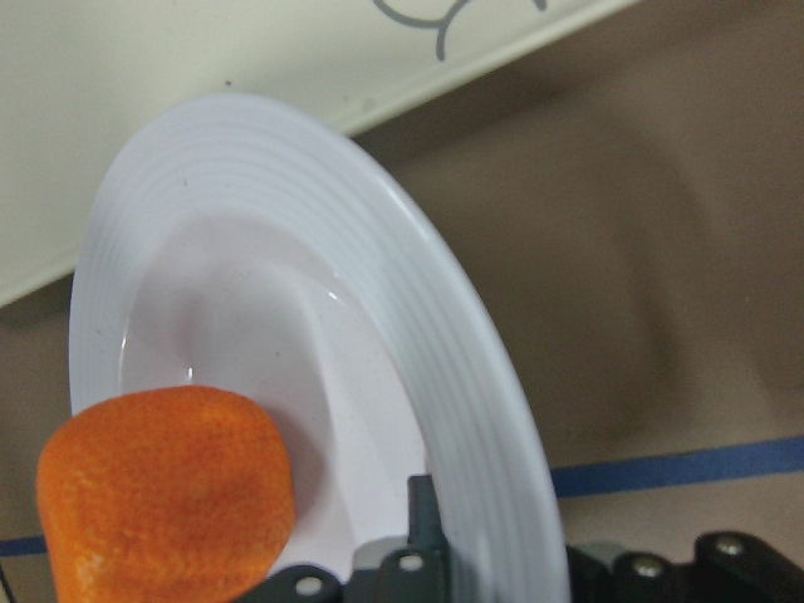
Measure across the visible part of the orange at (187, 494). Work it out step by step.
Actual size: about 6.6 cm
Edge pixels: (37, 494), (294, 494)
Size in the image = 294 - 37 = 257 px
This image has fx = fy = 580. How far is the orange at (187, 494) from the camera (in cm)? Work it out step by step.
Distance from the camera = focal length * actual size / size in the image = 580 * 6.6 / 257 = 14.9 cm
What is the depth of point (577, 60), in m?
0.156
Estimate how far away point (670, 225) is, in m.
0.157
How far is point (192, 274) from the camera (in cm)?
17.8
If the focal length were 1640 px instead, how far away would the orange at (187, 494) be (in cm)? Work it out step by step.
Distance from the camera = focal length * actual size / size in the image = 1640 * 6.6 / 257 = 42.1 cm
